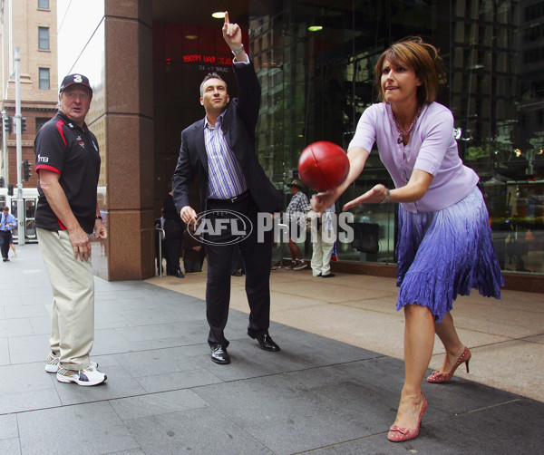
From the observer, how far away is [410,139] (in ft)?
9.21

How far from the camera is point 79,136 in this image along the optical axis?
3676 millimetres

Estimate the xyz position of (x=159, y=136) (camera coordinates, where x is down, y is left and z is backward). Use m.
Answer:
(-3.37, 4.18, -19.16)

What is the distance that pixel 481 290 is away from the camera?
3.06 meters

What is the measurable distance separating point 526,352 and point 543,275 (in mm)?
3909

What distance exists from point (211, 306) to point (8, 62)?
67188 millimetres

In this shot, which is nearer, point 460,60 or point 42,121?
point 460,60

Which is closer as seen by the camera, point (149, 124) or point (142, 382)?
point (142, 382)

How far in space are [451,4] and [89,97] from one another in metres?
7.76

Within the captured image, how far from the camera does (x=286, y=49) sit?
485 inches

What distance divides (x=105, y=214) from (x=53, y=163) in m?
6.35

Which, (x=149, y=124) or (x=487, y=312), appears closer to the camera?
(x=487, y=312)

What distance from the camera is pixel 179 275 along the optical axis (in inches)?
393

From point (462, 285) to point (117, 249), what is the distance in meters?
7.66

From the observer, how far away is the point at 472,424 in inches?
110

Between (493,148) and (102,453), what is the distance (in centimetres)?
793

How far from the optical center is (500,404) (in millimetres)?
3076

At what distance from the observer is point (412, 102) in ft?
9.09

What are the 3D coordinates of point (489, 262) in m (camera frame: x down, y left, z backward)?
(0.20, -1.25, -2.99)

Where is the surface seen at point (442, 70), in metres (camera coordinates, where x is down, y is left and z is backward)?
(-0.85, -0.92, -2.80)

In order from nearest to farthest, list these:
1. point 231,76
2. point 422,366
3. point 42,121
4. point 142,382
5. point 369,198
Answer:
point 369,198
point 422,366
point 142,382
point 231,76
point 42,121

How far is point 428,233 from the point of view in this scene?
291 centimetres

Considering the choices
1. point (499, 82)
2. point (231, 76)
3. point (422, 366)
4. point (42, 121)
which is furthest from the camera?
point (42, 121)
